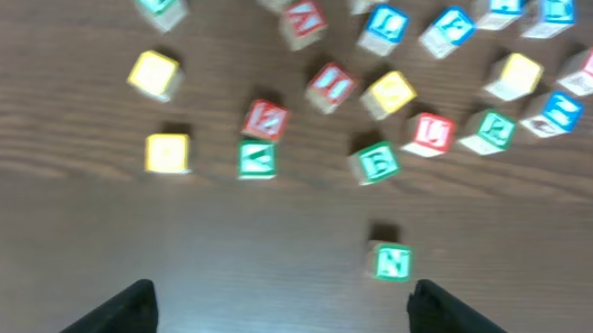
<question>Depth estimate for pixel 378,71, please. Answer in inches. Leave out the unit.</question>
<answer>14.2</answer>
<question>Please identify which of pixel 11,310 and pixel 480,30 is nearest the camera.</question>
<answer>pixel 11,310</answer>
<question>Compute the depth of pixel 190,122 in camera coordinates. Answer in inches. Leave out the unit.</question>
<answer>13.2</answer>
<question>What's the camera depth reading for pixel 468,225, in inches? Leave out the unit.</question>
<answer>14.0</answer>
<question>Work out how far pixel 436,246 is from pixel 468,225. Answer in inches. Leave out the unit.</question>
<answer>1.5</answer>
